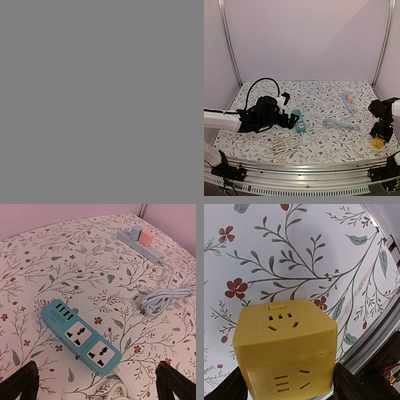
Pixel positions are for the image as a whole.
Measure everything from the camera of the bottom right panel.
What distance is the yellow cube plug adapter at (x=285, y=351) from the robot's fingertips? 3.3cm
